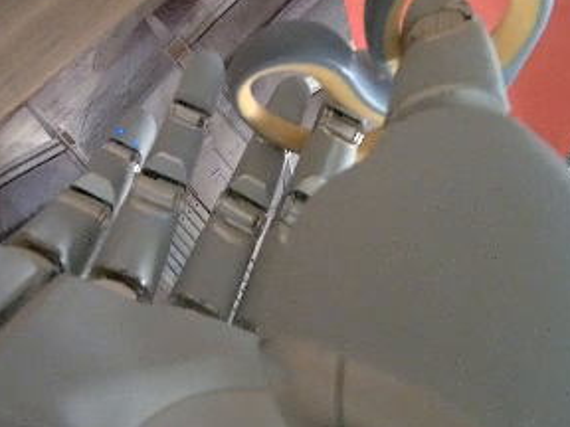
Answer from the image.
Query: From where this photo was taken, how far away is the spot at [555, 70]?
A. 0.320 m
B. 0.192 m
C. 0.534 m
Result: A
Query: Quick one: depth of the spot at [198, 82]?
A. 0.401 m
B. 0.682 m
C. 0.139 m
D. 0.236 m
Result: C
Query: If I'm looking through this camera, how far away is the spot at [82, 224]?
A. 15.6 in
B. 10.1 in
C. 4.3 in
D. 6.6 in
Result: C
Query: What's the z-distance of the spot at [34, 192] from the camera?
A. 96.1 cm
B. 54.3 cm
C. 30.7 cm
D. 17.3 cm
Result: B
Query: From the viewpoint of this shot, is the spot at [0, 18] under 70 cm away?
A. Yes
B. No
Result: A
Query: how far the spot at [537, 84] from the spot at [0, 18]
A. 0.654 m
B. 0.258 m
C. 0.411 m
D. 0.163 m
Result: C
